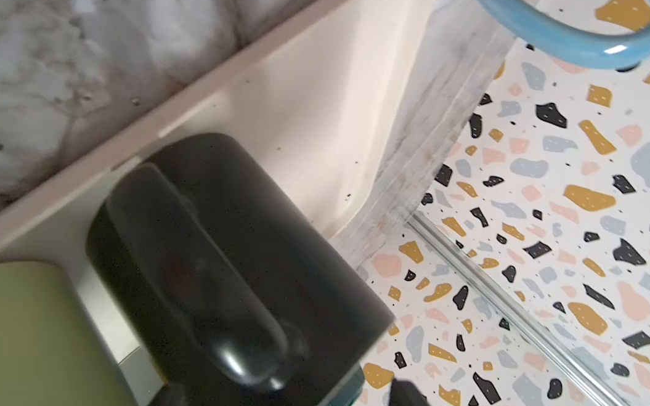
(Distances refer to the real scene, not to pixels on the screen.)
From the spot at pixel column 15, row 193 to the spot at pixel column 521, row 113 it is 62 centimeters.
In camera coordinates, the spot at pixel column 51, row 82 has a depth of 10 centimeters.
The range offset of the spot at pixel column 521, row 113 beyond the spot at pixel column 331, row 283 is 46 centimeters.
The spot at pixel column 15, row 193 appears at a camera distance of 12 centimeters.
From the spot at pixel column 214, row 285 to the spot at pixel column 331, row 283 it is 5 centimeters.
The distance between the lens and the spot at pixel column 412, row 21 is 22 centimeters.
